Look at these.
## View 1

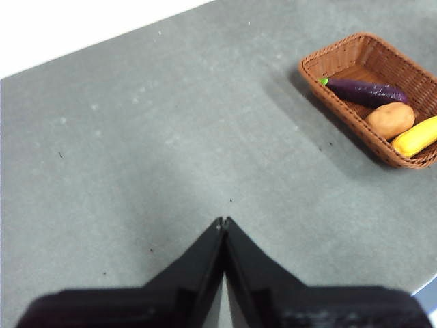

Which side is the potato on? Right
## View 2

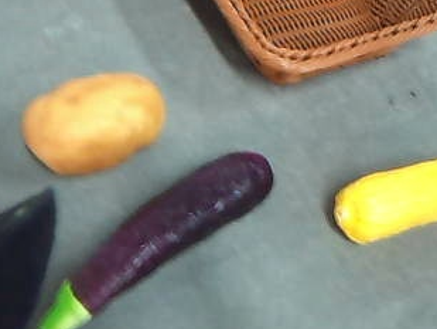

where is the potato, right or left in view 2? Left
